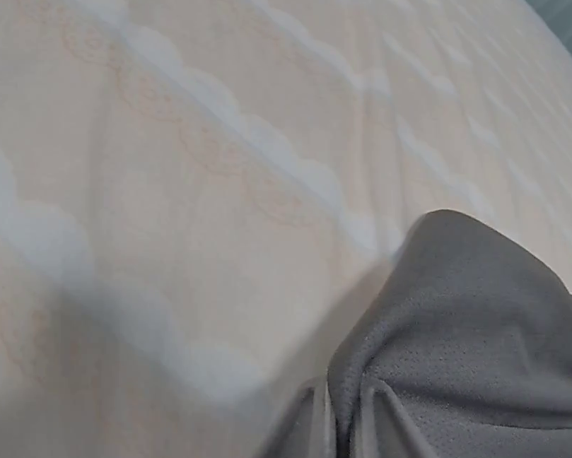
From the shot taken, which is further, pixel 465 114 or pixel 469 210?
pixel 465 114

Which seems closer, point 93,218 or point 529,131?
point 93,218

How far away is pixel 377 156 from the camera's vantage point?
156 mm

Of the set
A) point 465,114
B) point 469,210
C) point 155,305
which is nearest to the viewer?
point 155,305

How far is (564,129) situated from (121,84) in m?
0.49

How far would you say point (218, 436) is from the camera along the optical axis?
85 mm

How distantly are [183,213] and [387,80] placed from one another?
0.14 m

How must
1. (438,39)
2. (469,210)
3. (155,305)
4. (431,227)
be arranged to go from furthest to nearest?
(438,39) → (469,210) → (431,227) → (155,305)

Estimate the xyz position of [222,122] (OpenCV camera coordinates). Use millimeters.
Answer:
(-22, -36, 122)

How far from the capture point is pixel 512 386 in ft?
0.43

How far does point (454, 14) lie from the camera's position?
0.32m

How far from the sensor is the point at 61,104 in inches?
3.85

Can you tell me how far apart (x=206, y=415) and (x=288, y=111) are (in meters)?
0.11

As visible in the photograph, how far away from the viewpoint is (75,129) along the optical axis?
0.10 meters

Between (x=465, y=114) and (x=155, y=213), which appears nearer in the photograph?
(x=155, y=213)

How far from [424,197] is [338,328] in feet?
0.27

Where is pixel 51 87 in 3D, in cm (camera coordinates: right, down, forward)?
(-7.2, -4.1, 9.8)

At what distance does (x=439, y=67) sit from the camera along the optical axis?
23.5 cm

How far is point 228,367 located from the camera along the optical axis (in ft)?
0.30

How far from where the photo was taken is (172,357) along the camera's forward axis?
88 mm

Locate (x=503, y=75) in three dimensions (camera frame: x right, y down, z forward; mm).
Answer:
(221, -157, 315)

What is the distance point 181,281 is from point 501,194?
0.20 m

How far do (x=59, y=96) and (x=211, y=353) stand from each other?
0.09 m
